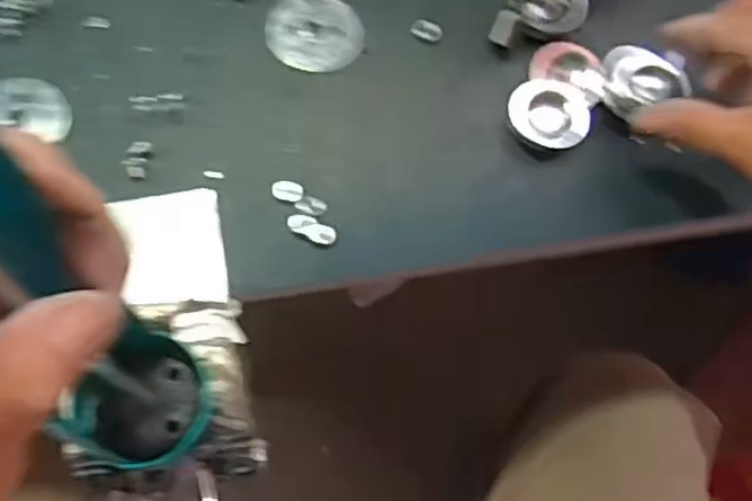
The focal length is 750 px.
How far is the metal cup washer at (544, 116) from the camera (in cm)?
38.7
